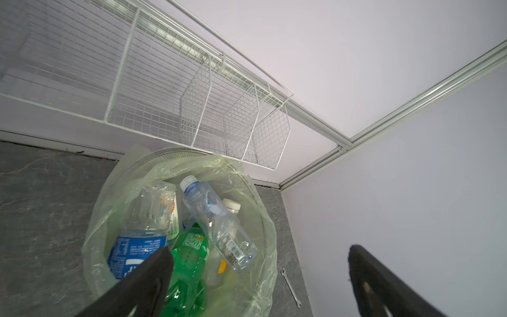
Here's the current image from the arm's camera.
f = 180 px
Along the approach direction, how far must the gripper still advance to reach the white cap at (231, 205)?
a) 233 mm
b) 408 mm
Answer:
a)
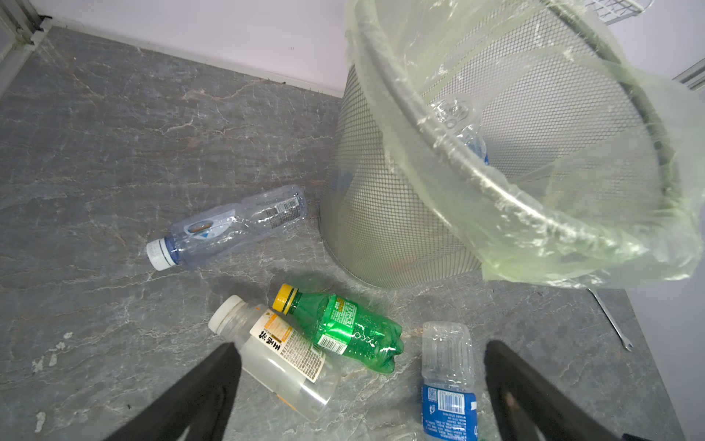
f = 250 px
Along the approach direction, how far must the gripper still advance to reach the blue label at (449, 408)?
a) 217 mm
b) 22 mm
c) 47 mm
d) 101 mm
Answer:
d)
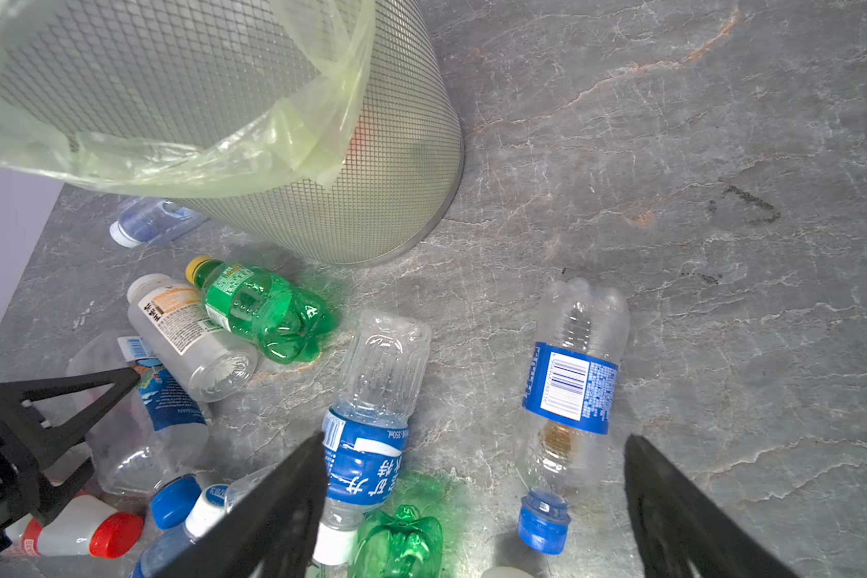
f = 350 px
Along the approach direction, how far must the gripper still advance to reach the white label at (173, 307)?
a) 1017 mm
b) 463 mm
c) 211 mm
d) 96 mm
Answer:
c)
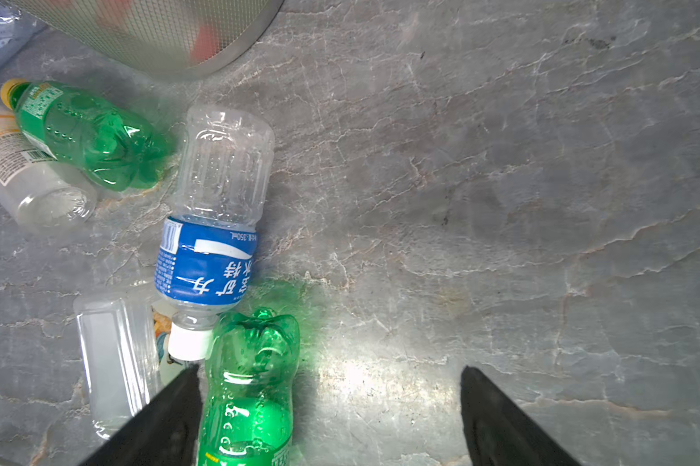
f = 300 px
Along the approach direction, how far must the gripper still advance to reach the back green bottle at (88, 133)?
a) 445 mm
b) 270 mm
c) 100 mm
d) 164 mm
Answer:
d)
